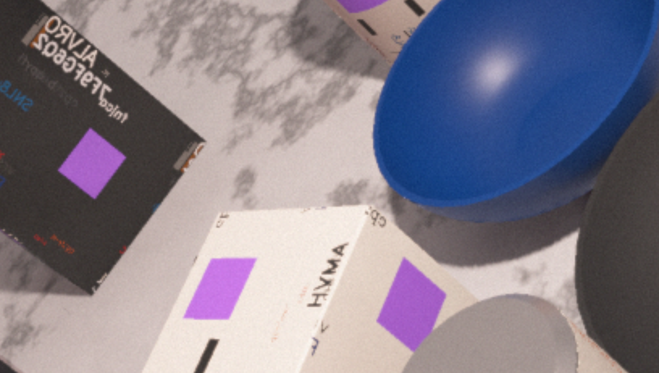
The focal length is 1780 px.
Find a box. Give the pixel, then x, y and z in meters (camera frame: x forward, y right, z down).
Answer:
(12, 112), at (0.853, -0.151, -0.035)

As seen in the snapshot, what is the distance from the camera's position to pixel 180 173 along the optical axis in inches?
35.81

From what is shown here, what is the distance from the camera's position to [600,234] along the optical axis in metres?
0.632

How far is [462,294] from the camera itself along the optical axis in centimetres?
58.5

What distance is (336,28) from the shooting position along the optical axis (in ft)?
2.942

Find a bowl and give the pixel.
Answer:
(525, 76)

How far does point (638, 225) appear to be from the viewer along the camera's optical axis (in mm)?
639

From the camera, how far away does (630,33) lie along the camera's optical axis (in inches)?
28.66

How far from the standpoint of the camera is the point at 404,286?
0.567m

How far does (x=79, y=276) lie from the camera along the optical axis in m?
0.893
